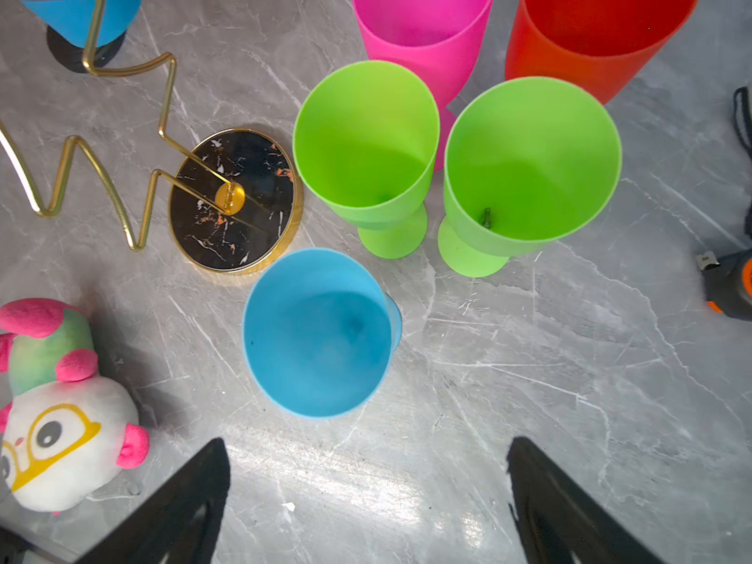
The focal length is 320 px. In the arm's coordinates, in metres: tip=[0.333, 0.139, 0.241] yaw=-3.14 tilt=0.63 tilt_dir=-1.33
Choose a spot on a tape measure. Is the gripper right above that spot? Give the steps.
Tape measure: at (738, 296)
Where the gripper would land: (404, 361)
Offset right in the image ≈ 0.269 m
Offset up in the image ≈ 0.056 m
Image right, in the arm's axes = (cos(yaw), sin(yaw)) = (cos(-3.14), sin(-3.14)) = (-1.000, -0.002)
Image up, in the arm's axes = (-sin(yaw), cos(yaw)) = (0.002, -1.000)
Move = offset right × image right + offset up × image up = 0.269 × (-1.000, -0.002) + 0.056 × (0.002, -1.000) = (-0.269, -0.057) m
Target = tip + move = (0.333, 0.139) + (-0.269, -0.057) = (0.064, 0.082) m
Length of the move = √((-0.269)² + (-0.057)²) = 0.275 m
Lined up (within 0.02 m)? 0.275 ≥ 0.02, so no
